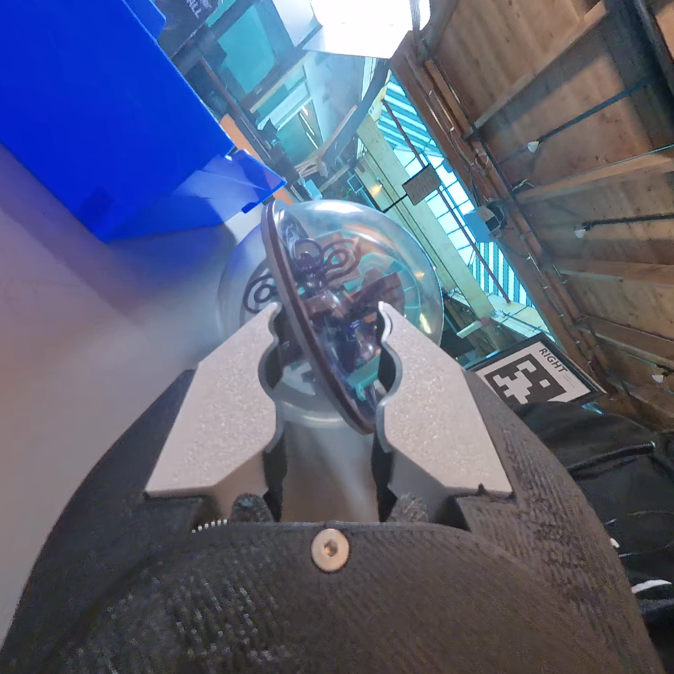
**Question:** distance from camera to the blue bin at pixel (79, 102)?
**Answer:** 6.3 in

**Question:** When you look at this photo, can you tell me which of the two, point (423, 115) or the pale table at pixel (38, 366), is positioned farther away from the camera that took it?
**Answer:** point (423, 115)

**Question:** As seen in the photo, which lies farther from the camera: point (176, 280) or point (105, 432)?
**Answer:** point (176, 280)

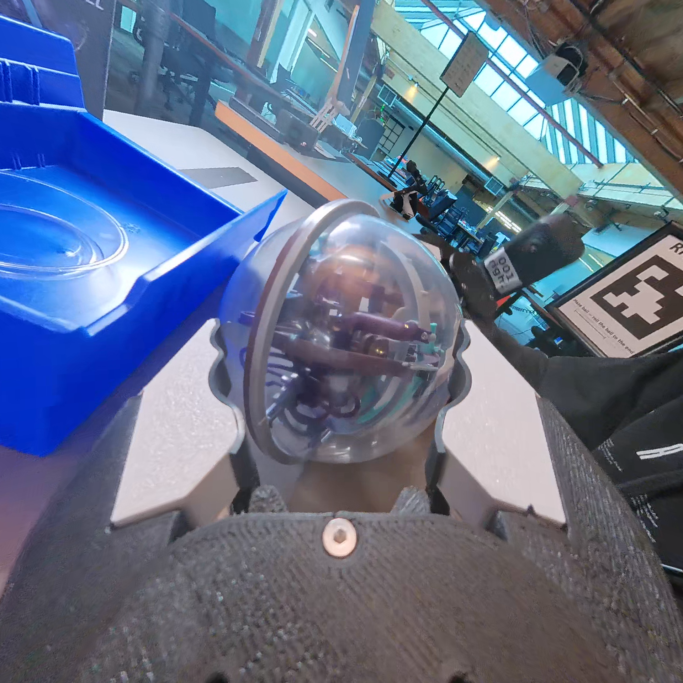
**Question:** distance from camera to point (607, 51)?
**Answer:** 139.7 in

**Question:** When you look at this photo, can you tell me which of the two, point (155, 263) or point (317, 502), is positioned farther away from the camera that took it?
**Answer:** point (155, 263)

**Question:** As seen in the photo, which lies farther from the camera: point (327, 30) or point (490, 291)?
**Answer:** point (327, 30)

